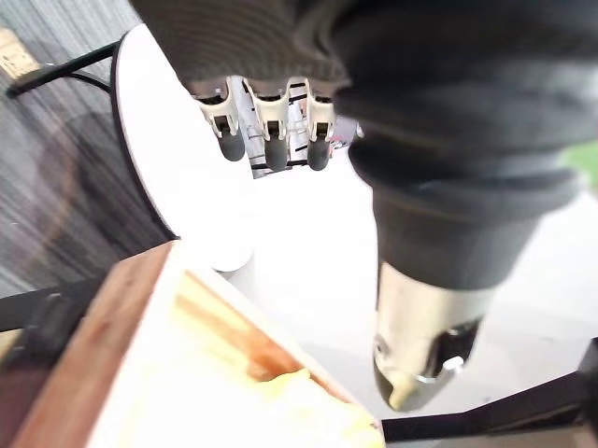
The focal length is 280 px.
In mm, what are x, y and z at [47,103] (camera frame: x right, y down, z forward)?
(-698, -348, 755)

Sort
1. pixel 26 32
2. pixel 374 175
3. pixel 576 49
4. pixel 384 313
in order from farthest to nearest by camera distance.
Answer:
pixel 26 32 > pixel 384 313 > pixel 374 175 > pixel 576 49

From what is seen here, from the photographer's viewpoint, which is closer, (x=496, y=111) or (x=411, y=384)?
(x=496, y=111)

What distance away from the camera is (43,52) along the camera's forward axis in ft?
2.457

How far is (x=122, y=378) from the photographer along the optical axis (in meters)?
0.136

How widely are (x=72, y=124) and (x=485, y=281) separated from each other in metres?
1.093

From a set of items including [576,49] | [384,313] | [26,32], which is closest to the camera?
[576,49]

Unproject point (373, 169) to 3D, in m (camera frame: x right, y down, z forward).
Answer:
(0.015, -0.014, 0.064)

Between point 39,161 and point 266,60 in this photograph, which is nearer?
point 266,60

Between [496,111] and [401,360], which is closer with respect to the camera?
[496,111]

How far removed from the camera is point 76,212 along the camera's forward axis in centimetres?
80.1

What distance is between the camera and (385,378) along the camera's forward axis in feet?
0.317

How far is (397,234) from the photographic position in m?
0.068

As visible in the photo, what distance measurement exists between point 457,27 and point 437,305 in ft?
0.191

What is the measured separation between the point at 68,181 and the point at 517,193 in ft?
3.376

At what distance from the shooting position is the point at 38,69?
2.399ft

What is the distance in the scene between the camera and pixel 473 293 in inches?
2.68

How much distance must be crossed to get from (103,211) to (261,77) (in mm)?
1017

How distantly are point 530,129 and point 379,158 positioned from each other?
0.026 meters

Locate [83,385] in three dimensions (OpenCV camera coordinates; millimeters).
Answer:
(-109, 75, 138)

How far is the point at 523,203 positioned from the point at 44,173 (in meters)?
1.004

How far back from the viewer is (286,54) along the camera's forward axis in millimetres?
71

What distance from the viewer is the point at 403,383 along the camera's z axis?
9.3 cm
